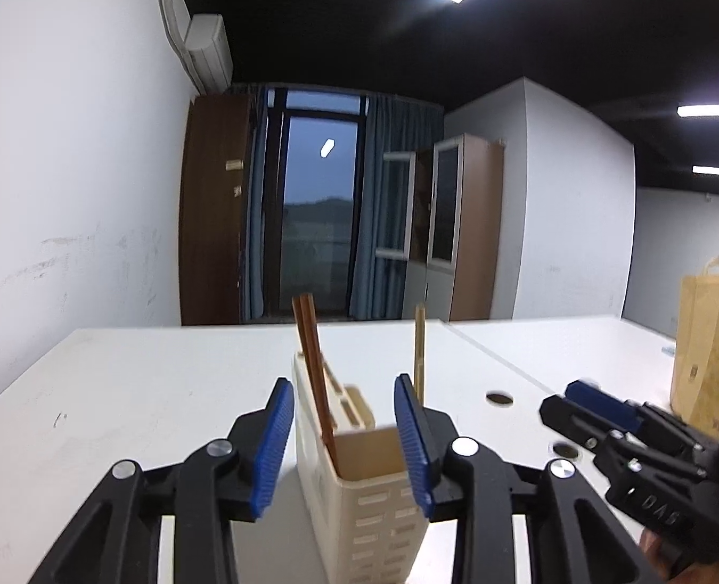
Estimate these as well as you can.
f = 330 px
more remote of the point at column 454, row 531 and the point at column 580, row 179 - The point at column 580, row 179
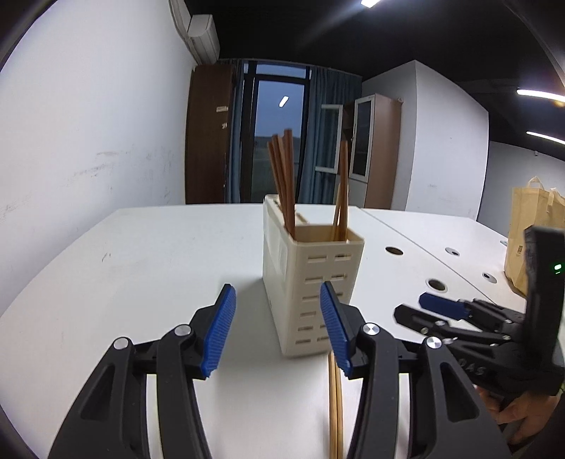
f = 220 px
more remote of the point at column 339, row 208 and the point at column 367, row 204 - The point at column 367, row 204
